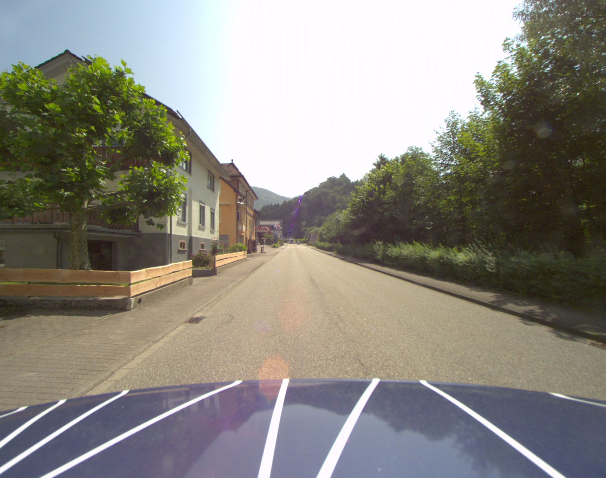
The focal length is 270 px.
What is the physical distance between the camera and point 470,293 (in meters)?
9.03

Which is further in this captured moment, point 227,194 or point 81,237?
point 227,194

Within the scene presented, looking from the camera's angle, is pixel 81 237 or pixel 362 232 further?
pixel 362 232

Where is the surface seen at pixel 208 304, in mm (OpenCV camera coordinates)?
(-2655, 1825, 7243)

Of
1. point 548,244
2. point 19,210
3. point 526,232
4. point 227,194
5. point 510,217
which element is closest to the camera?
point 19,210

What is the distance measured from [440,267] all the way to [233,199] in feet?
70.2

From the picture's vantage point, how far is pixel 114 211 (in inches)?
296

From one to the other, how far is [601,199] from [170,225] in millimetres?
16281

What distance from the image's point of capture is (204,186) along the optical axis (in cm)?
1821

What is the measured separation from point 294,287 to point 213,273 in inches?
183

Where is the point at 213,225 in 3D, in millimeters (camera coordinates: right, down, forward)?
(-7183, -1025, 20709)

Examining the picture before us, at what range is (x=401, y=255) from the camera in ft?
49.6

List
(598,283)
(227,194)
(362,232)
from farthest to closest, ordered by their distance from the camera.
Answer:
1. (362,232)
2. (227,194)
3. (598,283)

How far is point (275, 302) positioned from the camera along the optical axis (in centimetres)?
759

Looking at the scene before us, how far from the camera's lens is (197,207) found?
16.5 meters

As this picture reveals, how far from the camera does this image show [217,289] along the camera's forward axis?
952cm

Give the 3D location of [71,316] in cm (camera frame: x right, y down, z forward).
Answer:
(-489, 163, 526)

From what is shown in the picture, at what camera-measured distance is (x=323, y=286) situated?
33.7 ft

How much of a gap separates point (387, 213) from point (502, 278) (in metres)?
16.1

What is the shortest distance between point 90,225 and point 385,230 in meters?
21.8

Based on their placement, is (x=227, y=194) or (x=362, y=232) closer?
(x=227, y=194)

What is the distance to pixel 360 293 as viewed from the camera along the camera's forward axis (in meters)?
9.07

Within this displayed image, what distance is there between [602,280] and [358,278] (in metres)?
7.78
